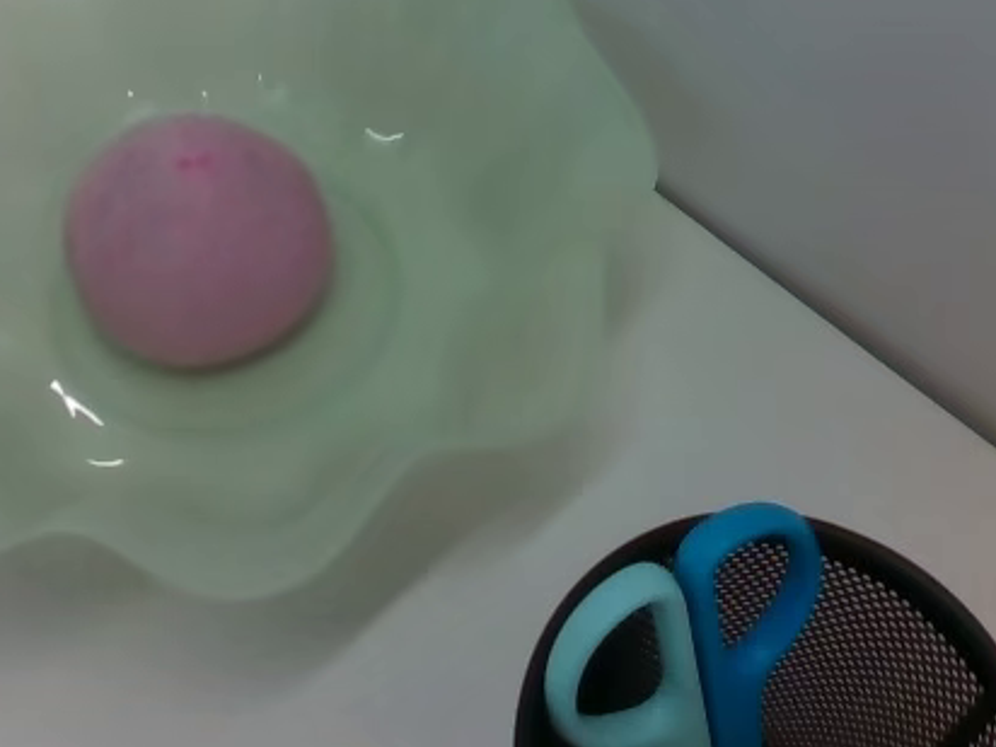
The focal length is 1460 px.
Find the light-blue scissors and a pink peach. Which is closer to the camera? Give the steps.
Light-blue scissors: pixel (711, 637), depth: about 23.8 cm
Pink peach: pixel (194, 242), depth: about 35.1 cm
Compare the depths: 23.8 < 35.1
Closer to the camera: light-blue scissors
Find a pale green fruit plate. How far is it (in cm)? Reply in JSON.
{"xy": [530, 56], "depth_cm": 39.5}
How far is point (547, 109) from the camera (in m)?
0.389
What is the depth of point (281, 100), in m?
0.430
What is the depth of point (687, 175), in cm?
41.7
